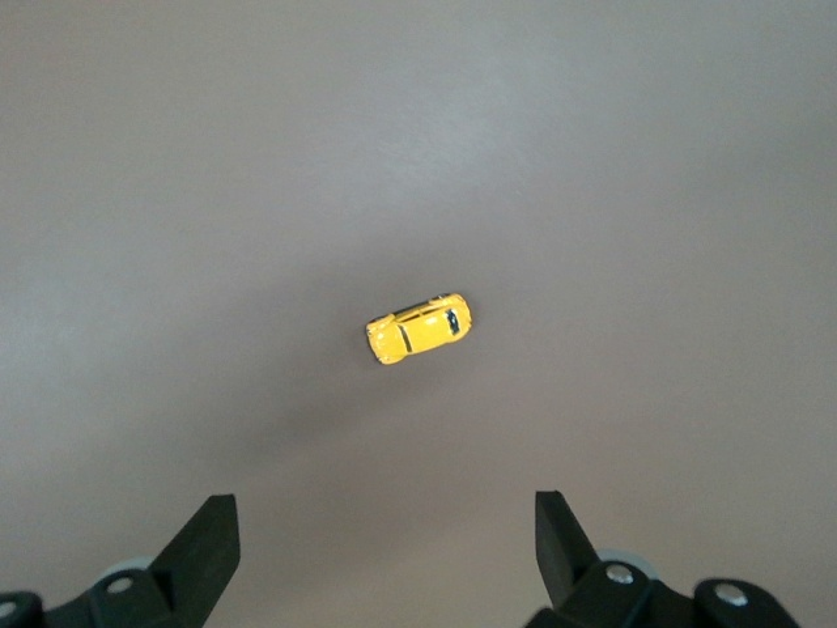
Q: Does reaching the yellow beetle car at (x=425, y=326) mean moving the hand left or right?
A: Looks like right.
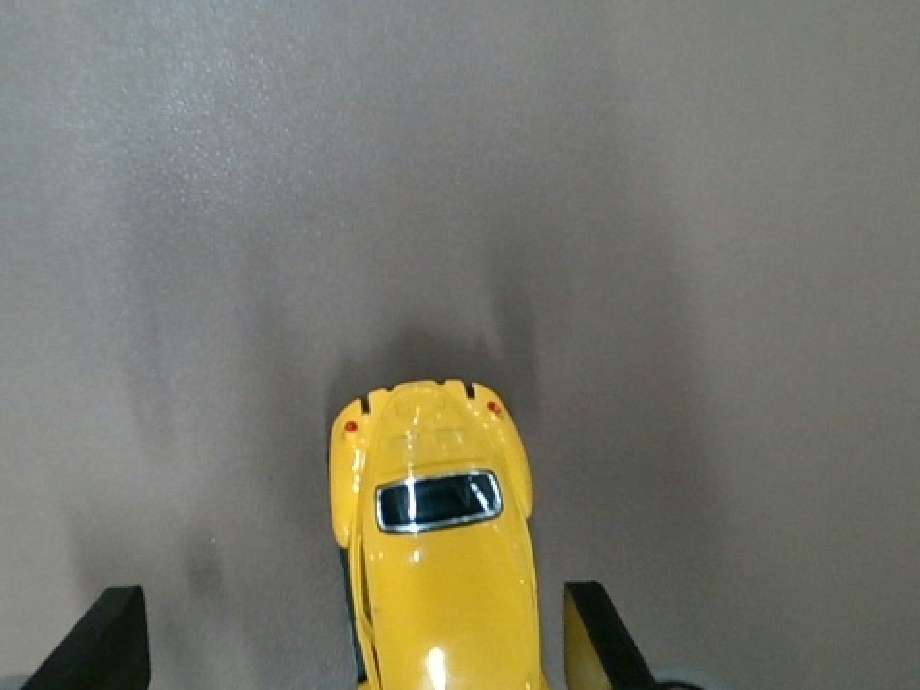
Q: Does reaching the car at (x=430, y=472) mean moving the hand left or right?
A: Looks like right.
